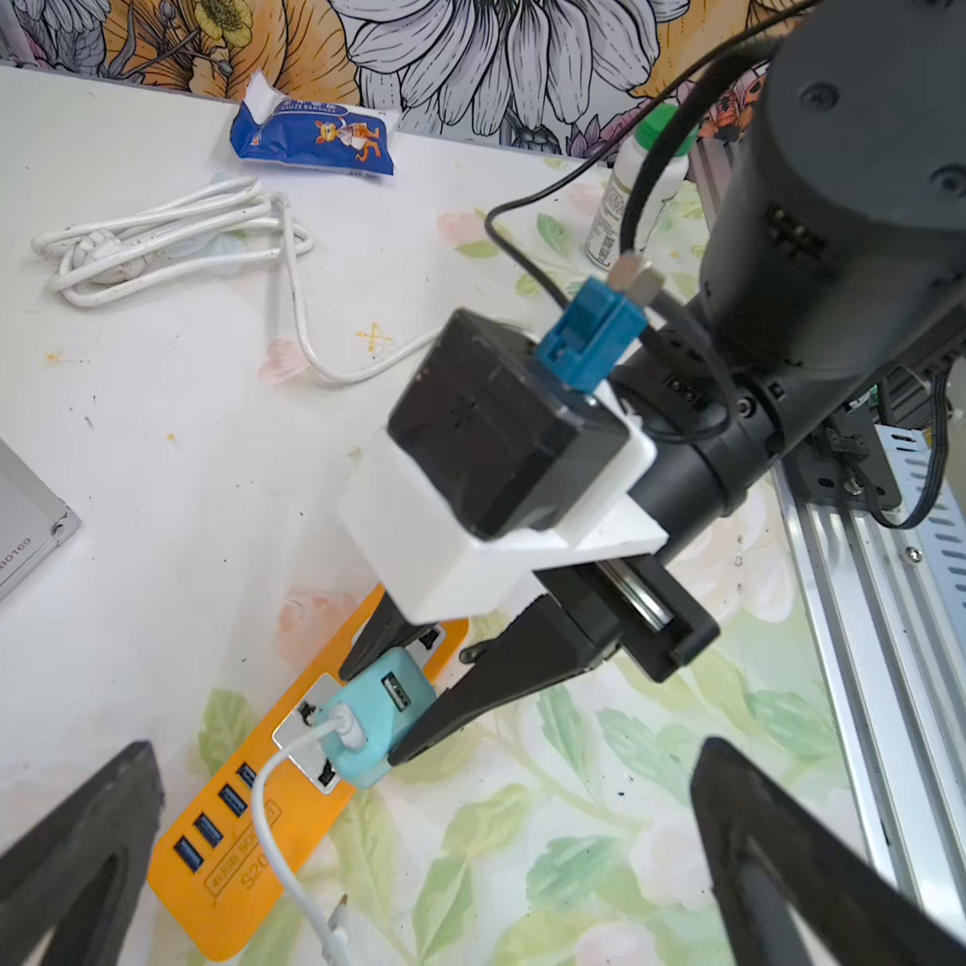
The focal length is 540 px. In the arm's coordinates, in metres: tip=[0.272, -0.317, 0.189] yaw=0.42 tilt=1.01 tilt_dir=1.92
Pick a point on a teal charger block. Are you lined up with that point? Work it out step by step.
Teal charger block: at (387, 695)
Spot straight below the gripper: (388, 796)
Offset right in the picture ≈ -0.006 m
Offset up in the picture ≈ 0.026 m
Picture right, in the arm's axes = (cos(yaw), sin(yaw)) = (cos(0.42), sin(0.42)) = (0.913, 0.408)
Picture up, in the arm's axes = (-sin(yaw), cos(yaw)) = (-0.408, 0.913)
Move = offset right × picture right + offset up × picture up = -0.006 × (0.913, 0.408) + 0.026 × (-0.408, 0.913) = (-0.016, 0.021) m
Target = tip + move = (0.272, -0.317) + (-0.016, 0.021) = (0.256, -0.296) m
Distance to move = √((-0.016)² + 0.021²) = 0.026 m
Lined up (within 0.02 m)? 0.026 ≥ 0.02, so no
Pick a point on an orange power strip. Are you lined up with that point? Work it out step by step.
Orange power strip: at (216, 887)
Spot straight below the gripper: (388, 796)
Offset right in the picture ≈ -0.067 m
Offset up in the picture ≈ -0.029 m
Picture right, in the arm's axes = (cos(yaw), sin(yaw)) = (cos(0.42), sin(0.42)) = (0.913, 0.408)
Picture up, in the arm's axes = (-sin(yaw), cos(yaw)) = (-0.408, 0.913)
Move = offset right × picture right + offset up × picture up = -0.067 × (0.913, 0.408) + (-0.029) × (-0.408, 0.913) = (-0.049, -0.054) m
Target = tip + move = (0.272, -0.317) + (-0.049, -0.054) = (0.223, -0.371) m
Distance to move = √((-0.049)² + (-0.054)²) = 0.073 m
Lined up (within 0.02 m)? 0.073 ≥ 0.02, so no
